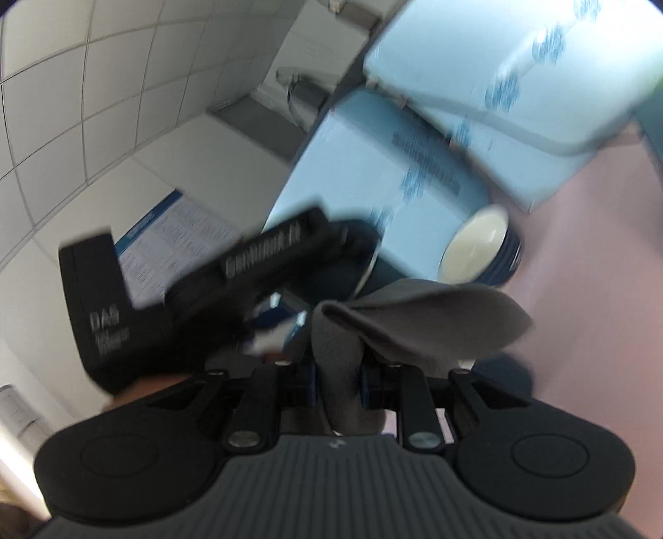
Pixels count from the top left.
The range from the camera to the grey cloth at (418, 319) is 113 mm.
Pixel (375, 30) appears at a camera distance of 308 mm.
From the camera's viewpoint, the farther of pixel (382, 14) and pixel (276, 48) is pixel (276, 48).
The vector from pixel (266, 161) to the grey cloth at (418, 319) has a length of 3264 mm.
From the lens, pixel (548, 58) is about 193 mm away.
